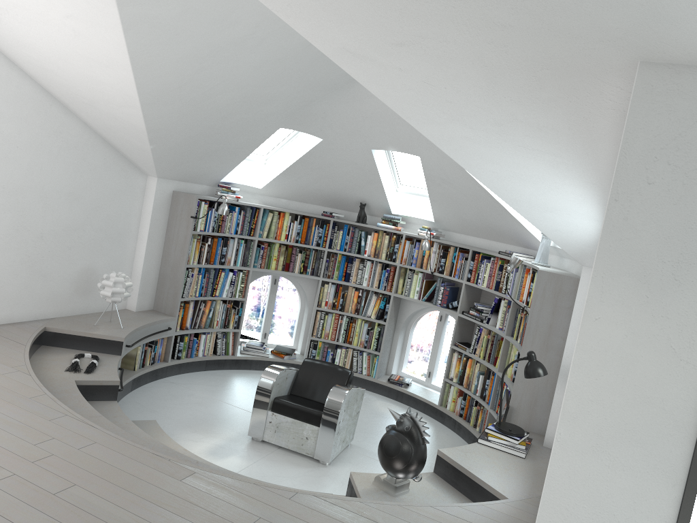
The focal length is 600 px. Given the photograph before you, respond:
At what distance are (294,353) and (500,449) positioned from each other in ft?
12.4

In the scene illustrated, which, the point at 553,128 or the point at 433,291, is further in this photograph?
the point at 433,291

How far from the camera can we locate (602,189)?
141 inches

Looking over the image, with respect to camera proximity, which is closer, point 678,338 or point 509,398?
point 678,338

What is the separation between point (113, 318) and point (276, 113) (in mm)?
2655

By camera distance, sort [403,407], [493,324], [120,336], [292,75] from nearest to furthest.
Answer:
[292,75] → [120,336] → [493,324] → [403,407]

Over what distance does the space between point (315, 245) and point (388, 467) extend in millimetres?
4120

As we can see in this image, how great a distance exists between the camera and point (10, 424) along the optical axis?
3495mm

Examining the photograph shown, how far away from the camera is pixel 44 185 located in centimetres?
537

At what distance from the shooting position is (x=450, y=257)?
711 cm

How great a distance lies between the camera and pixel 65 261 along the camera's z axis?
574 centimetres

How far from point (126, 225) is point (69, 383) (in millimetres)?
2110

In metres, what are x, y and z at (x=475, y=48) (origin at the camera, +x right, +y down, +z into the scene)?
(0.59, -0.91, 2.82)

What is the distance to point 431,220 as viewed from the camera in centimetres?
752

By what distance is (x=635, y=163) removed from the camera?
254cm

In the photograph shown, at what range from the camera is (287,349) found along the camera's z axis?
25.7 ft

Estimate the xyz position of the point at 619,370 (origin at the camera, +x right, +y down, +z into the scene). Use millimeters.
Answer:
(1152, 541, 2562)

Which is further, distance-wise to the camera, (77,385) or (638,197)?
(77,385)

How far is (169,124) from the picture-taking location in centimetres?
532

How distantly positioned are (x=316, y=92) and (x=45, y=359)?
132 inches

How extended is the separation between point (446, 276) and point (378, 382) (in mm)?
1633

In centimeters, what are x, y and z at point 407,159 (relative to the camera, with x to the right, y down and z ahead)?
(203, -291, 2079)

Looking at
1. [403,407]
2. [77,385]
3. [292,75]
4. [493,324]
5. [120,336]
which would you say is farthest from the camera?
[403,407]
